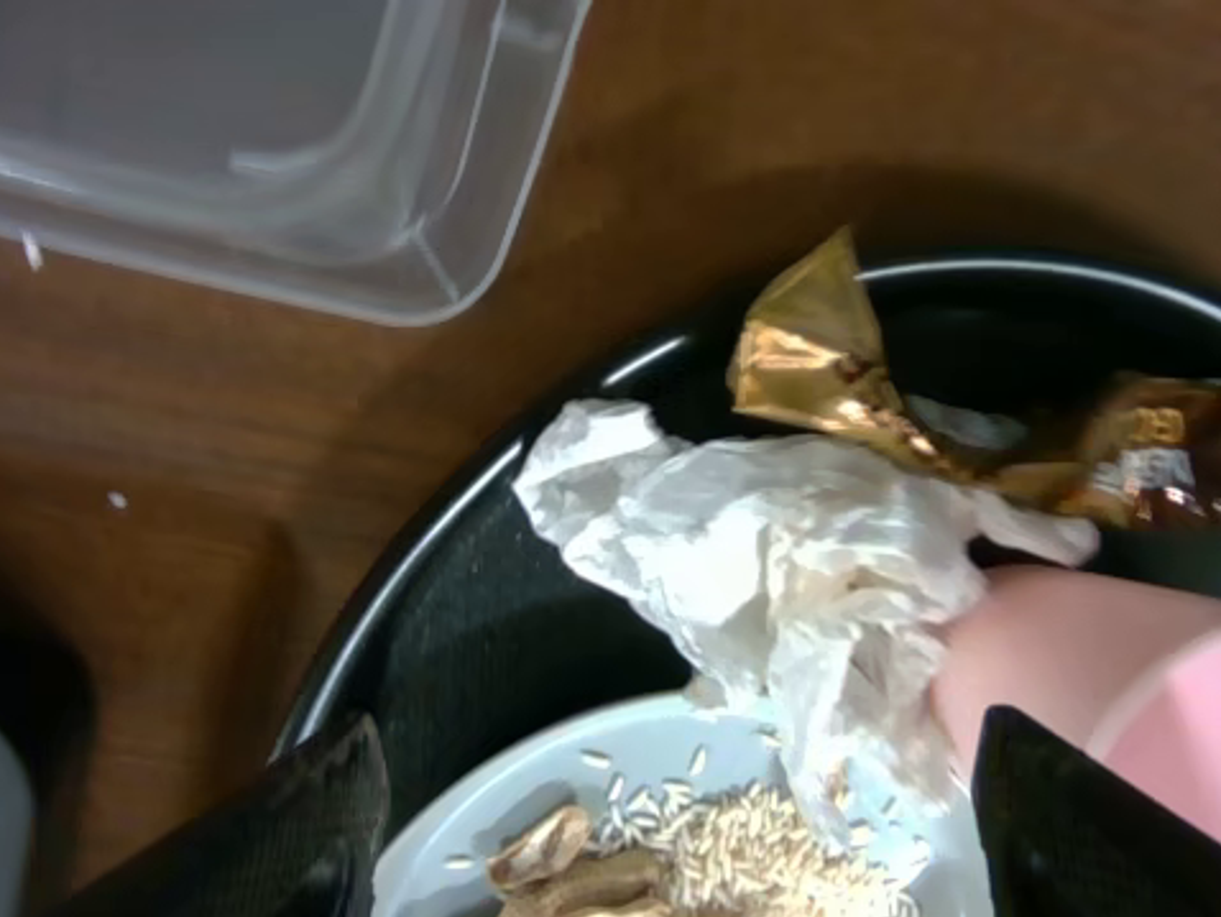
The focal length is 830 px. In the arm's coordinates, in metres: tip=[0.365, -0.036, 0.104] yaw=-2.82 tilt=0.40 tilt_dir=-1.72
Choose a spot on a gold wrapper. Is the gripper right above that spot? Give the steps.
Gold wrapper: pixel (1148, 461)
Going straight down, the gripper lands at: (606, 578)
Offset right in the image ~ 0.136 m
Offset up in the image ~ 0.024 m
Image right, in the arm's axes = (cos(yaw), sin(yaw)) = (cos(-2.82), sin(-2.82)) = (-0.949, -0.316)
Image up, in the arm's axes = (-sin(yaw), cos(yaw)) = (0.316, -0.949)
Move = offset right * image right + offset up * image up = 0.136 * (-0.949, -0.316) + 0.024 * (0.316, -0.949) = (-0.121, -0.066) m
Goal = tip + move = (0.365, -0.036) + (-0.121, -0.066) = (0.244, -0.102) m
Distance to move = sqrt((-0.121)**2 + (-0.066)**2) = 0.138 m
Lined up (within 0.02 m)? 0.138 >= 0.02, so no
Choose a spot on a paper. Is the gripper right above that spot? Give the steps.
Paper: pixel (782, 547)
Going straight down, the gripper lands at: (606, 578)
Offset right in the image ~ 0.035 m
Offset up in the image ~ 0.009 m
Image right, in the arm's axes = (cos(yaw), sin(yaw)) = (cos(-2.82), sin(-2.82)) = (-0.949, -0.316)
Image up, in the arm's axes = (-sin(yaw), cos(yaw)) = (0.316, -0.949)
Move = offset right * image right + offset up * image up = 0.035 * (-0.949, -0.316) + 0.009 * (0.316, -0.949) = (-0.030, -0.020) m
Goal = tip + move = (0.365, -0.036) + (-0.030, -0.020) = (0.335, -0.056) m
Distance to move = sqrt((-0.030)**2 + (-0.020)**2) = 0.036 m
Lined up (within 0.02 m)? 0.036 >= 0.02, so no
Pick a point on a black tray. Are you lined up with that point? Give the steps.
Black tray: pixel (476, 647)
Going straight down, the gripper lands at: (606, 578)
Offset right in the image ~ -0.029 m
Offset up in the image ~ -0.023 m
Image right, in the arm's axes = (cos(yaw), sin(yaw)) = (cos(-2.82), sin(-2.82)) = (-0.949, -0.316)
Image up, in the arm's axes = (-sin(yaw), cos(yaw)) = (0.316, -0.949)
Move = offset right * image right + offset up * image up = -0.029 * (-0.949, -0.316) + (-0.023) * (0.316, -0.949) = (0.020, 0.031) m
Goal = tip + move = (0.365, -0.036) + (0.020, 0.031) = (0.385, -0.005) m
Distance to move = sqrt(0.020**2 + 0.031**2) = 0.037 m
Lined up (within 0.02 m)? 0.037 >= 0.02, so no
